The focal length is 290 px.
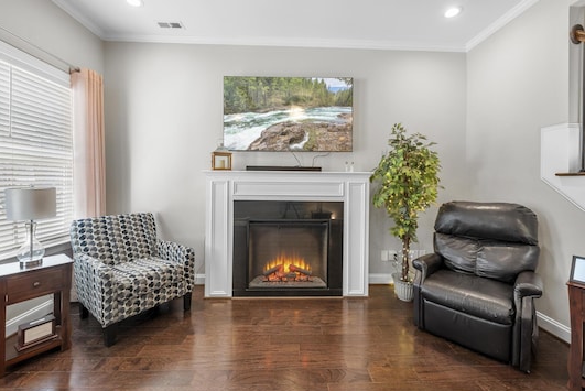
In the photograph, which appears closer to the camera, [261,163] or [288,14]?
[288,14]

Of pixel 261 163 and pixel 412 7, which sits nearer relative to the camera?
pixel 412 7

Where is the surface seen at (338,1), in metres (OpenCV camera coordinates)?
(0.42, -1.78, 2.61)

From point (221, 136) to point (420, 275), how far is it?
8.29 feet

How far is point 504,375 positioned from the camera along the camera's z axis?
2.00 m

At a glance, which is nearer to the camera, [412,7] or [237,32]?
[412,7]

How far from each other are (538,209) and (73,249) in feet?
13.5

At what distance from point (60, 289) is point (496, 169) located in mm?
4066

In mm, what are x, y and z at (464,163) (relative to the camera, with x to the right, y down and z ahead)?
(2108, -398, 3571)

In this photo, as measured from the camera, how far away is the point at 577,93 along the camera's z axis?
2249 millimetres

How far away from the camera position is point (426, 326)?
2.47m

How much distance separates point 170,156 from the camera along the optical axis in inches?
135

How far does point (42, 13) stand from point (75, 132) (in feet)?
3.42

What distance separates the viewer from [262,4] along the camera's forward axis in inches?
105

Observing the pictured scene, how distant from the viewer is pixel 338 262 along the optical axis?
10.5 ft

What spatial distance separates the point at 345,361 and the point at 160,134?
2973 millimetres

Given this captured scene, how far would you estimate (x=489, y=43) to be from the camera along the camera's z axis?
3114 mm

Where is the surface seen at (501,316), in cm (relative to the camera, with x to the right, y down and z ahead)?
(144, 83, 206)

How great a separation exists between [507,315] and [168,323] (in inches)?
105

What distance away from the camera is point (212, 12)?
283 centimetres

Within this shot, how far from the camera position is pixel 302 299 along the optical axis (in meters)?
3.20
